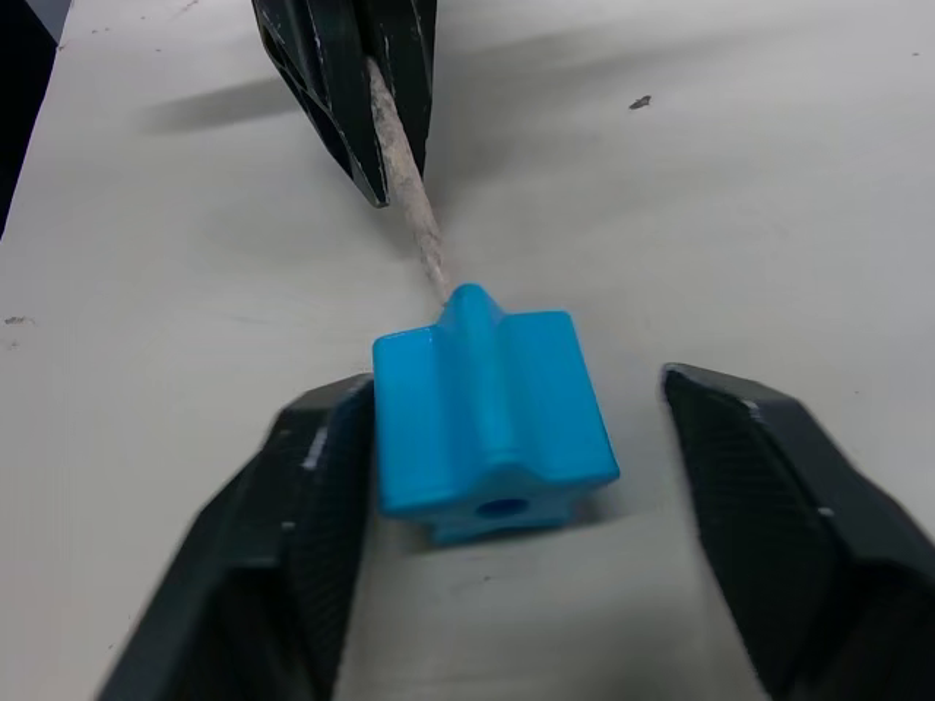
Width-wise, the blue star block at (491, 437) comes in at 3.2 centimetres.
From the lens, the blue star block at (491, 437) is about 7.1 centimetres away.
